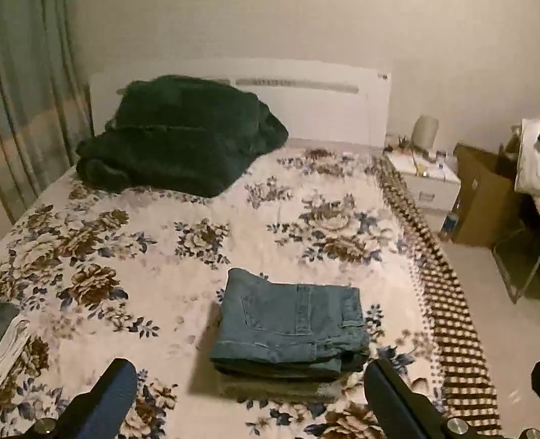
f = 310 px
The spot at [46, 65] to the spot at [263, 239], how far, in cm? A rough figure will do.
Approx. 152 centimeters
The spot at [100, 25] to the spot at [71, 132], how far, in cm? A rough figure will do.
Approx. 71 centimeters
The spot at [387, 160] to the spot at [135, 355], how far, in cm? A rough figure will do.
Approx. 149 centimeters
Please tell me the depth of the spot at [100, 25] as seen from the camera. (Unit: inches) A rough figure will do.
Approx. 54 inches
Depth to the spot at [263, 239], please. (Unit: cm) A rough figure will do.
Approx. 97 centimeters
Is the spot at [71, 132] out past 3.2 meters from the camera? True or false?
False
